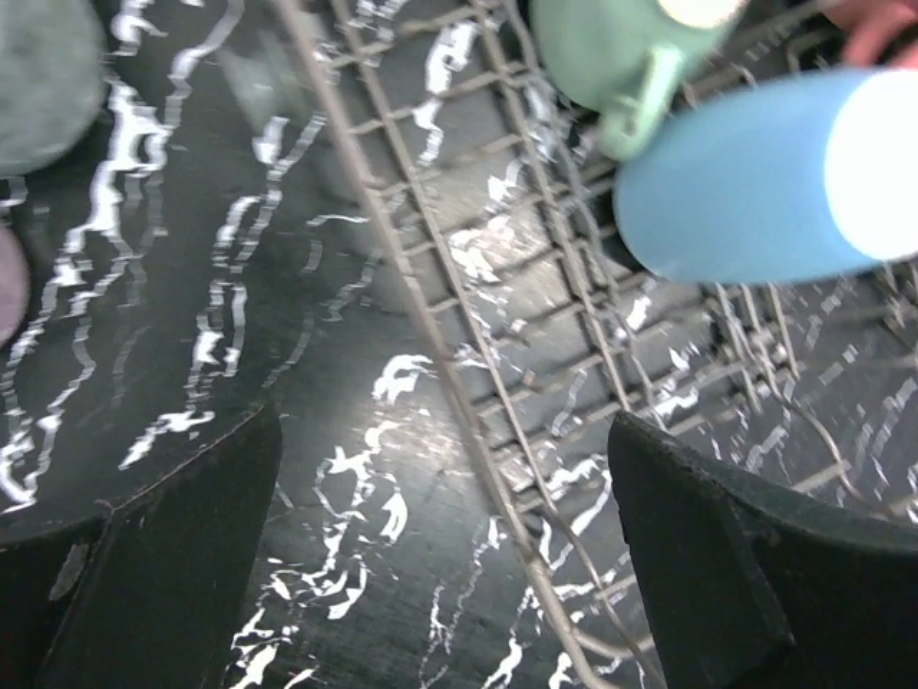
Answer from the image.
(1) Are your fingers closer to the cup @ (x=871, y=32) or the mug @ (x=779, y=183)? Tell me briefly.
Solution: The mug is the closer one.
